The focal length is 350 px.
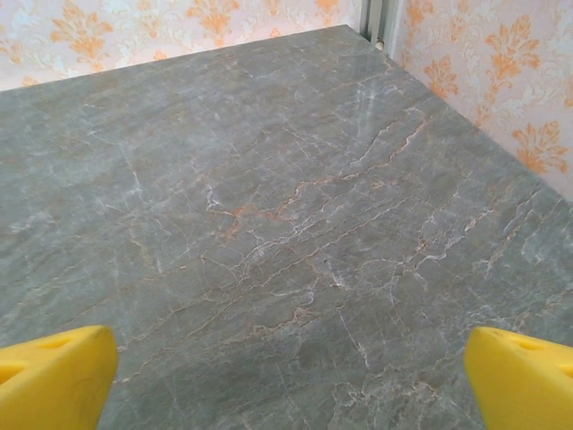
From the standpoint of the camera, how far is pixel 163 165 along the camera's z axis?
271mm

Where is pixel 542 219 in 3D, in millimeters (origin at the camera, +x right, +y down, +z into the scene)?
(161, 5, 221)

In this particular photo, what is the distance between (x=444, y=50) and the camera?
15.20 inches

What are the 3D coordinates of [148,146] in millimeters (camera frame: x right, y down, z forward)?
(-117, -54, 288)

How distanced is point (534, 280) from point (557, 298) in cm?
1.3

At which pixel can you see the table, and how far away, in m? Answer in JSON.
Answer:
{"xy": [269, 224], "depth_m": 0.228}

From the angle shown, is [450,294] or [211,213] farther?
[211,213]

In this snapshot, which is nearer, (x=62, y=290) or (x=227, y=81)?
(x=62, y=290)

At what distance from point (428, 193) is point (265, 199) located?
0.11m

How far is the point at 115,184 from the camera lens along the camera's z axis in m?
0.26

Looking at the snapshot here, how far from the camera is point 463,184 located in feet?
0.80

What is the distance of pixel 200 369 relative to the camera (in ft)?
0.55

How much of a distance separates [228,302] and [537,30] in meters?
0.32

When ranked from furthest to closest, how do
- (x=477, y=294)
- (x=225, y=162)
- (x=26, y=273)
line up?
1. (x=225, y=162)
2. (x=26, y=273)
3. (x=477, y=294)

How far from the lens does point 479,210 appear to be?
228mm

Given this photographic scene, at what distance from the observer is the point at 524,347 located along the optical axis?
78 mm

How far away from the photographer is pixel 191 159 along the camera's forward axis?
0.27 metres

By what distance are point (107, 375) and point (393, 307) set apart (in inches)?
5.52

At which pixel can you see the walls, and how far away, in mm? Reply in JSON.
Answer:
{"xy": [466, 81], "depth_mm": 369}
